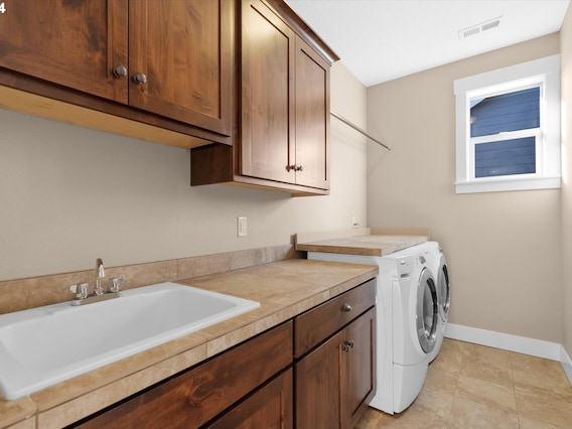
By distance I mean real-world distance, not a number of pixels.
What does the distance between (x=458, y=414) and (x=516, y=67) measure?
2.81 meters

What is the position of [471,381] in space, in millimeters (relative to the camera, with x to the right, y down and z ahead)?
(1331, 1195, 2133)

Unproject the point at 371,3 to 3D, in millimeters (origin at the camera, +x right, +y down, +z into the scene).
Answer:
(590, -1467, 2057)

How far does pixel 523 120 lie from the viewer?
2711mm

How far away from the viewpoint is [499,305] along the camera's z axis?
8.83ft

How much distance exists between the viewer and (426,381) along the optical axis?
2136 millimetres

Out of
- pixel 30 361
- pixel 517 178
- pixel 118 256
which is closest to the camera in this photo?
pixel 30 361

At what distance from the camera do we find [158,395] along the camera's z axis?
0.64 m

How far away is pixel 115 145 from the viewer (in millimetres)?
1187

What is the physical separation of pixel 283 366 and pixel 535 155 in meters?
2.92

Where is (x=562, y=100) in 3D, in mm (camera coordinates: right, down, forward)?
(2213, -916, 2394)

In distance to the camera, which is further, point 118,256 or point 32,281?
point 118,256

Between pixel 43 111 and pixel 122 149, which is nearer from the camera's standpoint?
pixel 43 111

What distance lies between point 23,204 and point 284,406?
1.10 meters

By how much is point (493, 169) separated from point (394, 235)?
109cm

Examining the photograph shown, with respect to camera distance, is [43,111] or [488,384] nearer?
[43,111]

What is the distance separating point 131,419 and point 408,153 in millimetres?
3231

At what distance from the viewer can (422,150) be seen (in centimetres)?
309

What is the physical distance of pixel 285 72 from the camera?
1.57m

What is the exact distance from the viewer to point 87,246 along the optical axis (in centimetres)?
110

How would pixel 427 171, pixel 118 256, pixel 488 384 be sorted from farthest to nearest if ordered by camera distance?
pixel 427 171, pixel 488 384, pixel 118 256

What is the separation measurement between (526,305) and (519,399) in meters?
0.96

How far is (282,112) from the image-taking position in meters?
1.55
